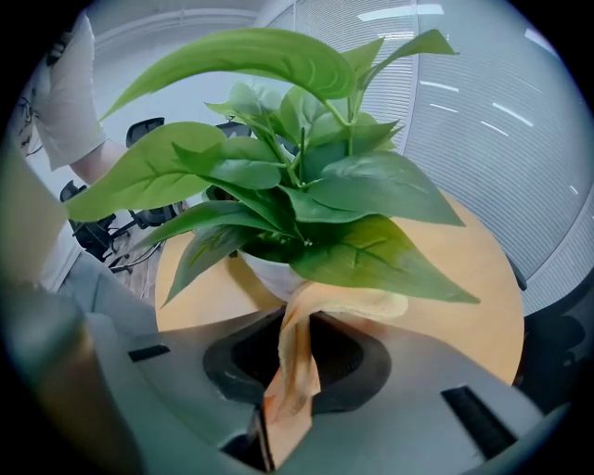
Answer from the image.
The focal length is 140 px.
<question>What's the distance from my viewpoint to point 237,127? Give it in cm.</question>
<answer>Approx. 94.2 centimeters.</answer>
